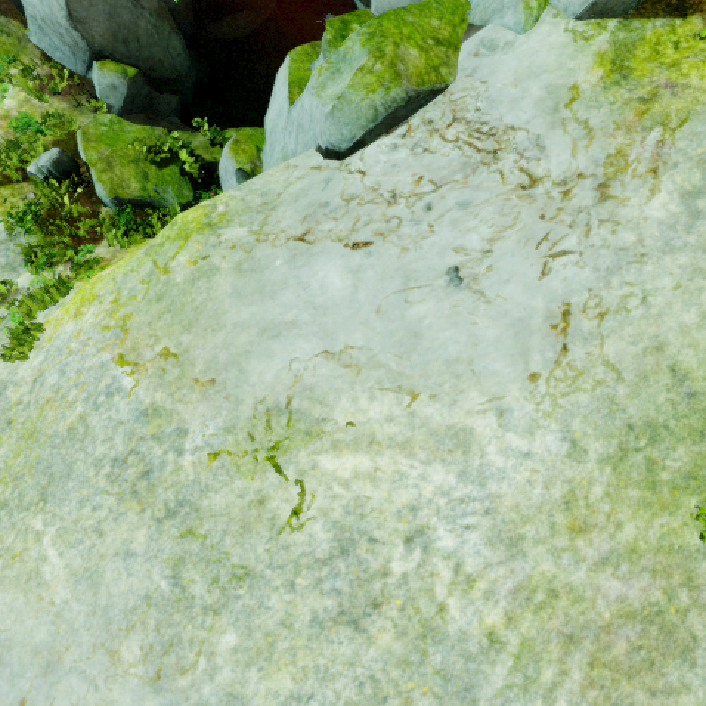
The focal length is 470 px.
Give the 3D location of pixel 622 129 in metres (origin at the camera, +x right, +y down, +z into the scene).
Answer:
(3.27, -2.71, 5.41)

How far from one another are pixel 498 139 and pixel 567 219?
4.80 feet

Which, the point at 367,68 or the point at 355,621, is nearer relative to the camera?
the point at 355,621

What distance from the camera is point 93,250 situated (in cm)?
1101

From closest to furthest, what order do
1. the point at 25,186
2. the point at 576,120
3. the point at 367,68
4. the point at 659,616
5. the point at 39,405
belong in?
the point at 659,616 → the point at 576,120 → the point at 367,68 → the point at 39,405 → the point at 25,186

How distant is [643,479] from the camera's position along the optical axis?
5027 mm

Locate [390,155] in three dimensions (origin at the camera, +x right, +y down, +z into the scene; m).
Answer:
(0.53, -2.74, 6.38)

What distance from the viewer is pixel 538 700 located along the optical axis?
5145mm

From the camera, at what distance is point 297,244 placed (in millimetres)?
6551

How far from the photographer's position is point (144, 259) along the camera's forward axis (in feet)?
25.8

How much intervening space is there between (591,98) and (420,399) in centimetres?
437

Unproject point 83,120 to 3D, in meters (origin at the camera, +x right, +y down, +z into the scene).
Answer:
(-6.78, -5.91, 12.05)

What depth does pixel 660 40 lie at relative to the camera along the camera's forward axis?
5.53 metres

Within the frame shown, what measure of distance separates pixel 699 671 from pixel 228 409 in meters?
6.13

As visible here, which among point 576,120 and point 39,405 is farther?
point 39,405

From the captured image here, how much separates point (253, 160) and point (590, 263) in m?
6.79

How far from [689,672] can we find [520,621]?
6.39 feet

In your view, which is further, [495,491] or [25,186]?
[25,186]

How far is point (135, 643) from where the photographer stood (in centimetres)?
603

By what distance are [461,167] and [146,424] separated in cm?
549

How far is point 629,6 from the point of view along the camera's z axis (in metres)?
5.55

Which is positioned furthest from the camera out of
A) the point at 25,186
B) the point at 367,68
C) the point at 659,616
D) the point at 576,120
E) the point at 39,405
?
the point at 25,186

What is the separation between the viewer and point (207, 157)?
12.7 meters
